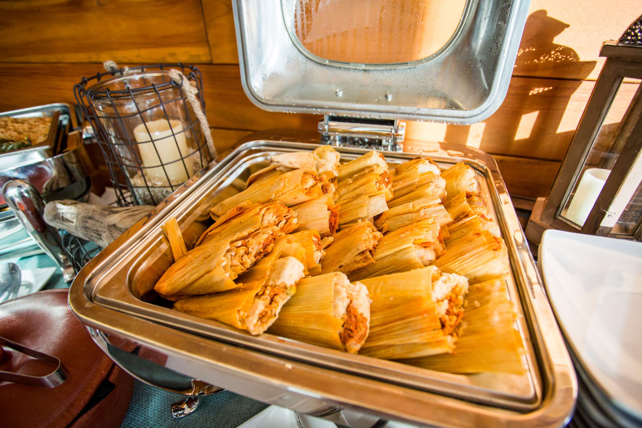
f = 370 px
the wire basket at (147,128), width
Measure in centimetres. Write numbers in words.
twenty centimetres
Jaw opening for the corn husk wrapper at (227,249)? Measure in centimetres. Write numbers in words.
six centimetres
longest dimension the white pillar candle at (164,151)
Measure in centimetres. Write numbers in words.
eleven centimetres
